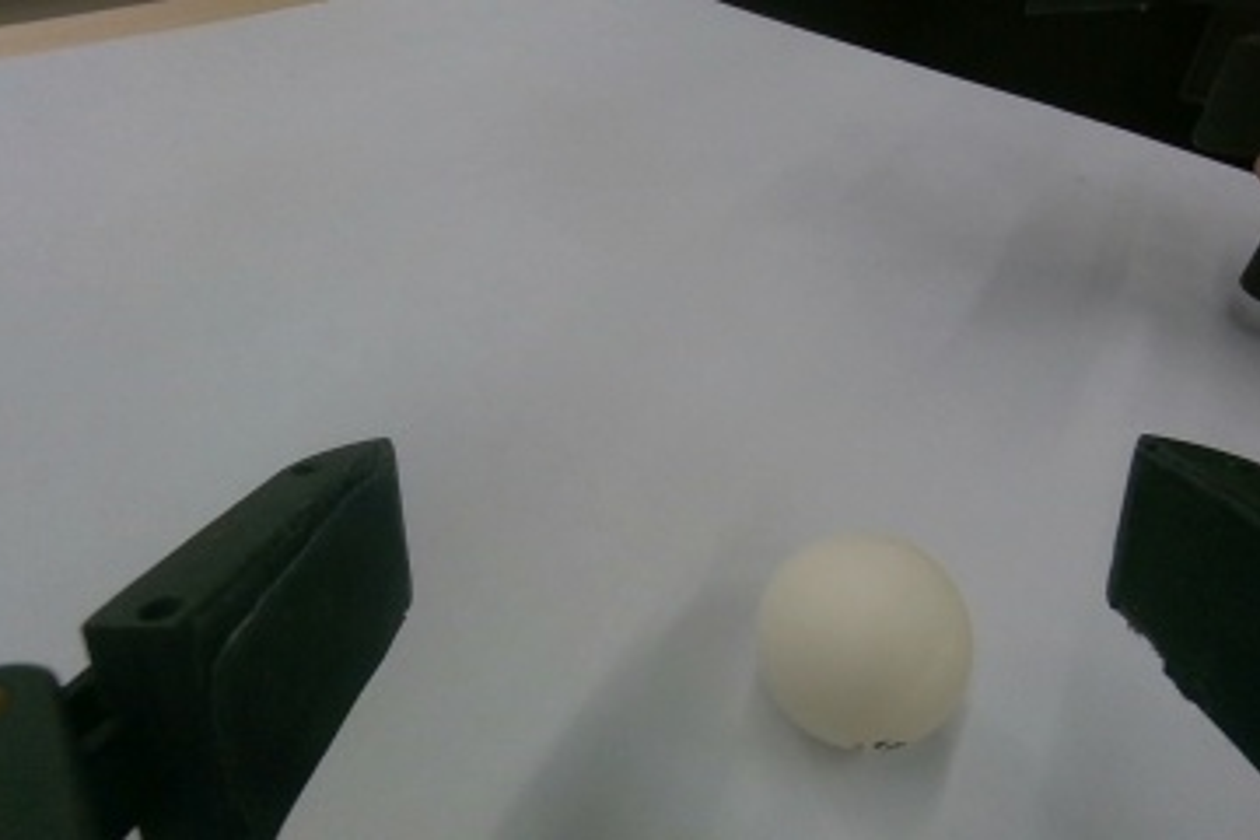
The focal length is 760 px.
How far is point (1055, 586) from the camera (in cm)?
18.3
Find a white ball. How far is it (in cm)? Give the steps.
Pixel: (866, 631)
Endpoints: (761, 642), (971, 642)
Span in the image = 971 - 761 = 210 px
Physical span: about 3.8 cm
Distance from the camera = focal length * physical span / span in the image = 760 * 3.8 / 210 = 13.8 cm
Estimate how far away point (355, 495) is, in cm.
7.0
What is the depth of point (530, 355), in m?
0.22
